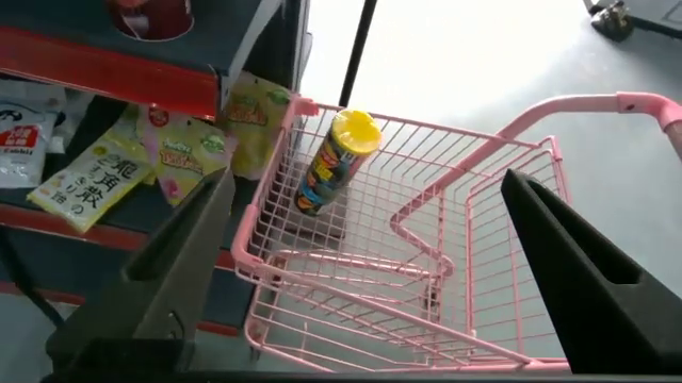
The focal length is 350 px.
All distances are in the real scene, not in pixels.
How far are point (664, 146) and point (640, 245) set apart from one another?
0.813 meters

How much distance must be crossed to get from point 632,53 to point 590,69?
553 millimetres

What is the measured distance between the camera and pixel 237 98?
0.641m

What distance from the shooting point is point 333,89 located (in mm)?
1742

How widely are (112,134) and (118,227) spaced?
199 mm

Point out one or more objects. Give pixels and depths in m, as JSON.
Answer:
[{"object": "pink cart", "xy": [629, 103], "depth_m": 0.545}]

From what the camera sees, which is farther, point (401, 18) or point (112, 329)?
point (401, 18)

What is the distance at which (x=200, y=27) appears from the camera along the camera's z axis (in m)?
0.318

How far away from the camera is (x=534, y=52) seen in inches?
91.51

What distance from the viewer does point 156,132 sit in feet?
1.838

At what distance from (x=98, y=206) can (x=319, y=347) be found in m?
0.740

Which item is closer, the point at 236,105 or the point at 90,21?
the point at 90,21

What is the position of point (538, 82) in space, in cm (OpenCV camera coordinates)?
(125.3, -68.5, 217.7)

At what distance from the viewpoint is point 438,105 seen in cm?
188.8

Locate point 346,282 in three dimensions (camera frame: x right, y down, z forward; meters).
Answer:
(0.028, 0.295, 1.134)

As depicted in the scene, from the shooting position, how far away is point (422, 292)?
1224 mm

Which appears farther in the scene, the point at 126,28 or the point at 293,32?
the point at 293,32

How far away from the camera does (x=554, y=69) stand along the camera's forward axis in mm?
2276
